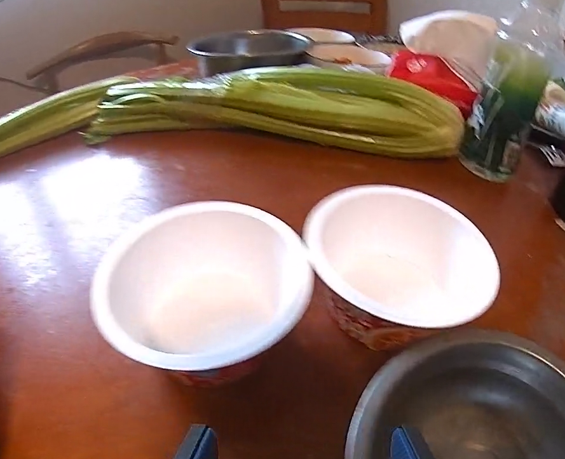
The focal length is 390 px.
| distance camera to the spot at 108,381 | 195 mm |
| z offset the spot at 44,235 from the spot at 238,428 | 116 mm |
| the spot at 82,366 depth (from camera) | 201 mm |
| viewer distance to the spot at 247,136 | 404 mm |
| the spot at 333,445 distance from viewpoint | 171 mm |
